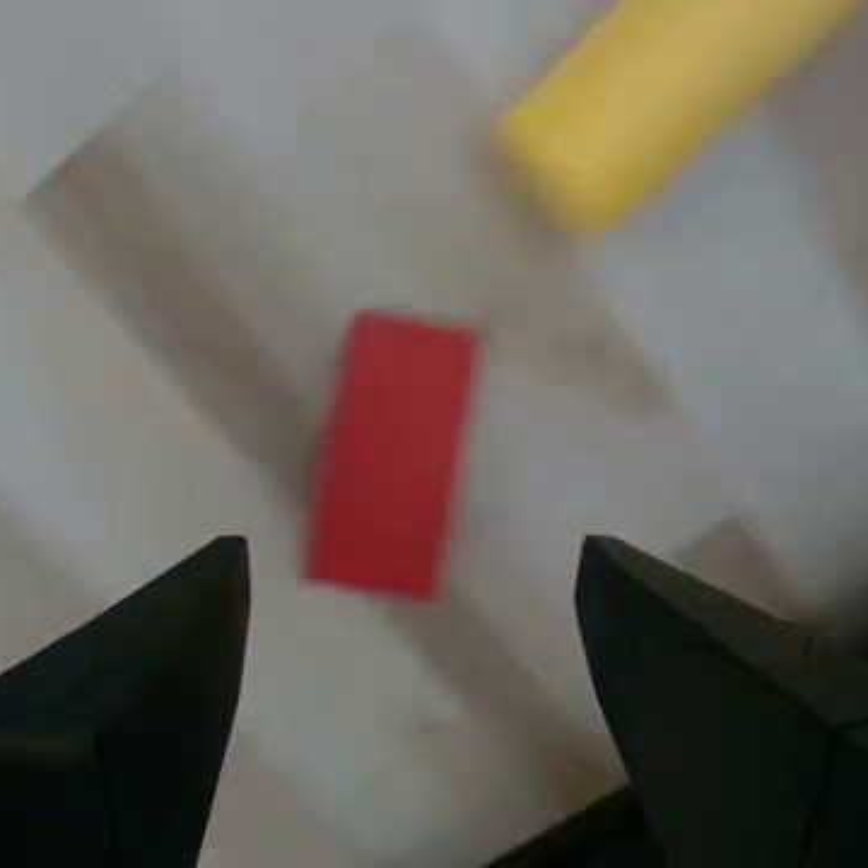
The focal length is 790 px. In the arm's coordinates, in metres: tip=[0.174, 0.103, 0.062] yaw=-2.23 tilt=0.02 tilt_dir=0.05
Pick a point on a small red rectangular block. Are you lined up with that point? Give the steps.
Small red rectangular block: pixel (389, 452)
Spot straight below the gripper: (398, 415)
Gap right in the picture ≈ -0.002 m
Gap up in the picture ≈ -0.008 m
Picture right, in the arm's axes = (cos(yaw), sin(yaw)) = (cos(-2.23), sin(-2.23)) = (-0.612, -0.790)
Picture up, in the arm's axes = (-sin(yaw), cos(yaw)) = (0.790, -0.612)
Move = gap right · picture right + gap up · picture up = -0.002 · (-0.612, -0.790) + (-0.008) · (0.790, -0.612) = (-0.005, 0.006) m
New position = tip + move = (0.174, 0.103) + (-0.005, 0.006) = (0.169, 0.109) m
Distance to move = √((-0.005)² + 0.006²) = 0.008 m
Lined up (within 0.02 m)? 0.008 < 0.02, so yes
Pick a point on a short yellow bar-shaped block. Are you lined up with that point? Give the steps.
Short yellow bar-shaped block: pixel (678, 100)
Spot straight below the gripper: (398, 415)
Gap right in the picture ≈ 0.046 m
Gap up in the picture ≈ 0.065 m
Picture right, in the arm's axes = (cos(yaw), sin(yaw)) = (cos(-2.23), sin(-2.23)) = (-0.612, -0.790)
Picture up, in the arm's axes = (-sin(yaw), cos(yaw)) = (0.790, -0.612)
Move = gap right · picture right + gap up · picture up = 0.046 · (-0.612, -0.790) + 0.065 · (0.790, -0.612) = (0.023, -0.076) m
New position = tip + move = (0.174, 0.103) + (0.023, -0.076) = (0.197, 0.027) m
Distance to move = √(0.023² + (-0.076)²) = 0.079 m
Lined up (within 0.02 m)? 0.079 ≥ 0.02, so no
